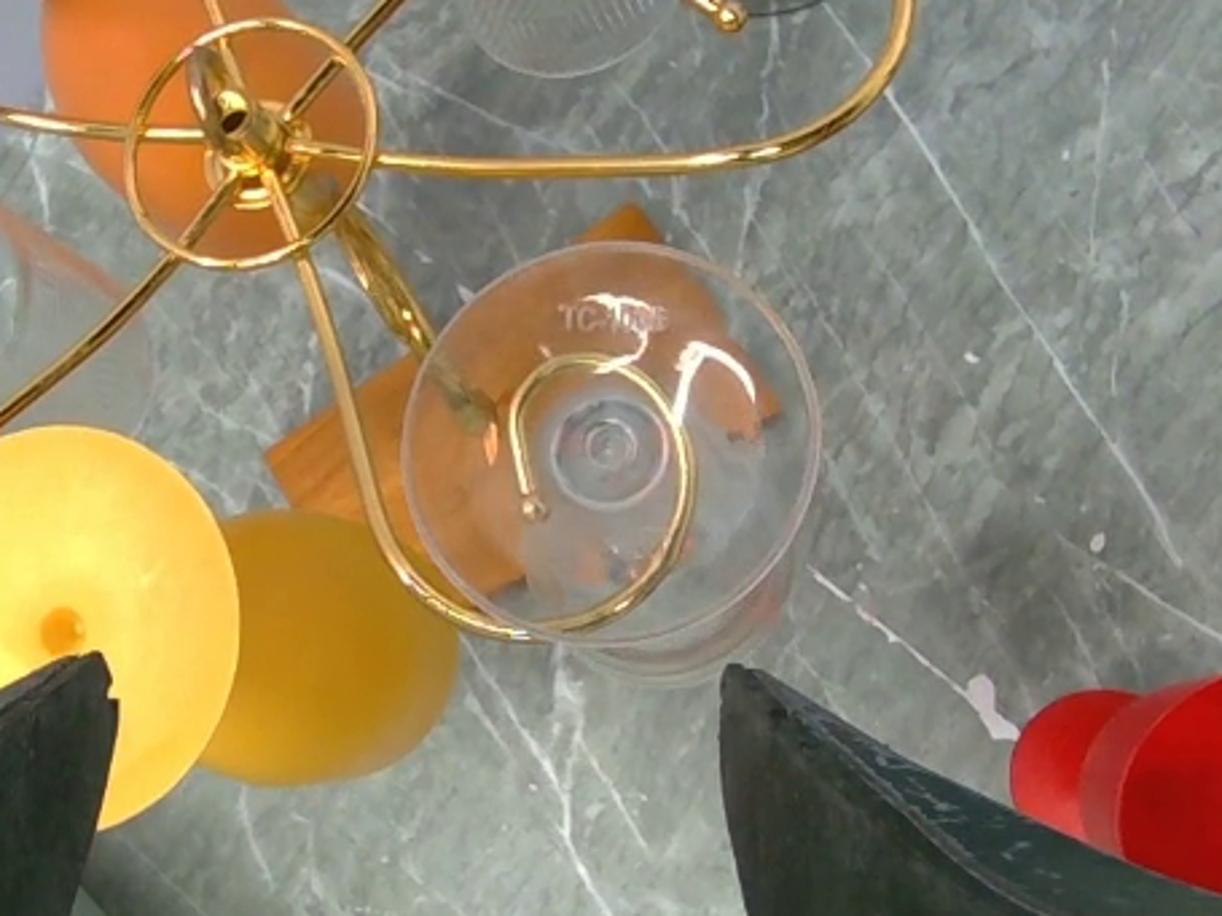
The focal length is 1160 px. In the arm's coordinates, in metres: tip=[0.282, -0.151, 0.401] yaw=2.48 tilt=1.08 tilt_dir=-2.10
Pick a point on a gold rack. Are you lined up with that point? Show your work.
Gold rack: at (256, 141)
Spot straight below the gripper: (653, 736)
Gap right in the picture ≈ -0.052 m
Gap up in the picture ≈ 0.115 m
Picture right, in the arm's axes = (cos(yaw), sin(yaw)) = (cos(2.48), sin(2.48)) = (-0.789, 0.614)
Picture up, in the arm's axes = (-sin(yaw), cos(yaw)) = (-0.614, -0.789)
Move = gap right * picture right + gap up * picture up = -0.052 * (-0.789, 0.614) + 0.115 * (-0.614, -0.789) = (-0.030, -0.123) m
Target = tip + move = (0.282, -0.151) + (-0.030, -0.123) = (0.252, -0.274) m
Length of the move = sqrt((-0.030)^2 + (-0.123)^2) = 0.127 m
Lined up (within 0.02 m)? 0.127 >= 0.02, so no
